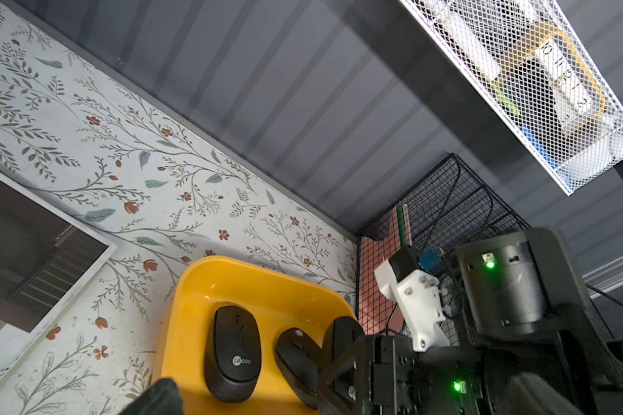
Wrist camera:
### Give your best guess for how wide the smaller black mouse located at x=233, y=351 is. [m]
0.058 metres.

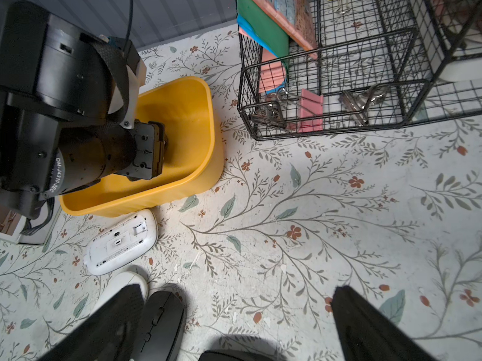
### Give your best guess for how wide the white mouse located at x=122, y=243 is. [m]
0.056 metres.

